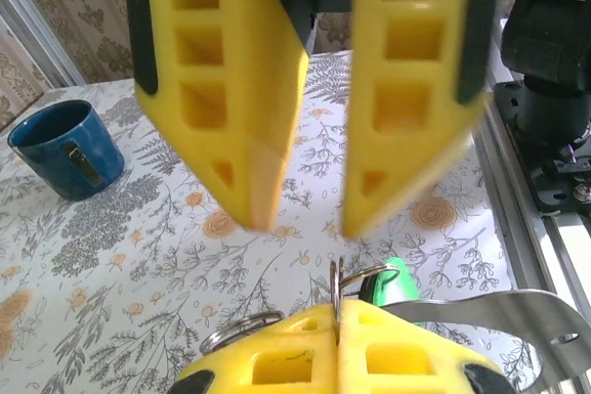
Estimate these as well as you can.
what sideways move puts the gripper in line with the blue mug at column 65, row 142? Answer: 0.279 meters left
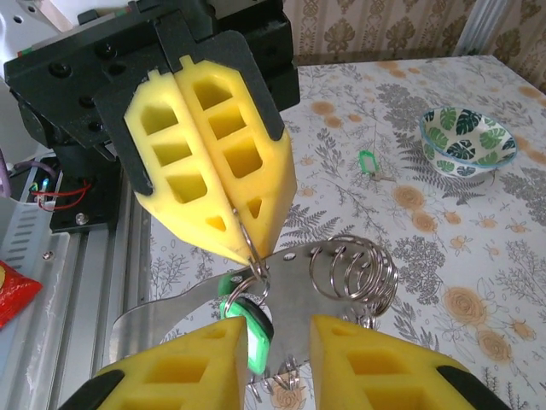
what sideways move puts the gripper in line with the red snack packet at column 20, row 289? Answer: 0.239 meters left
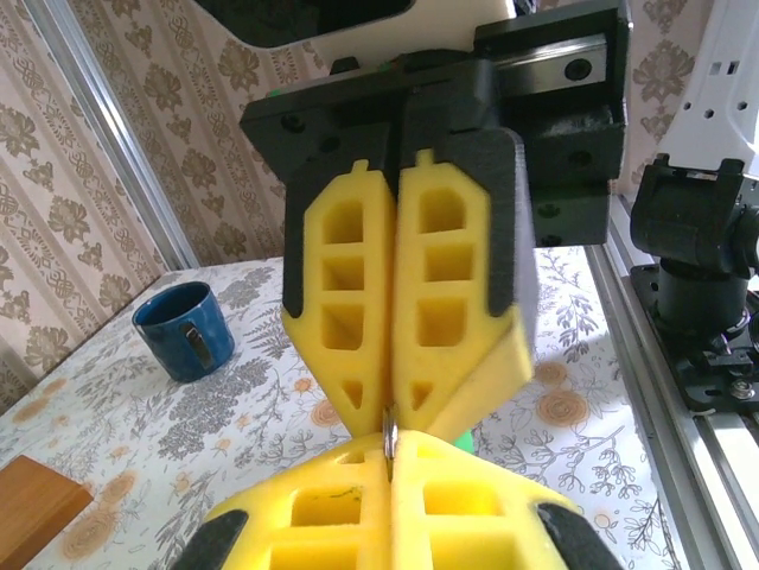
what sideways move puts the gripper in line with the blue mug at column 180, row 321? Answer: 0.215 meters left
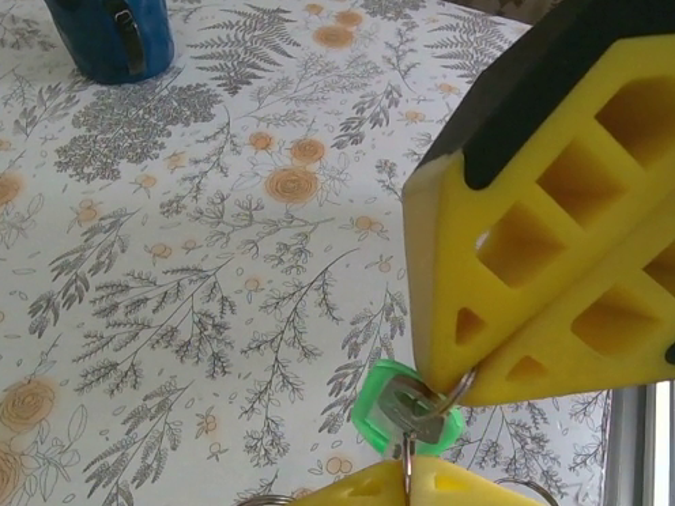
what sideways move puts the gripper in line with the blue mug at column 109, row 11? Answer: 0.218 meters left
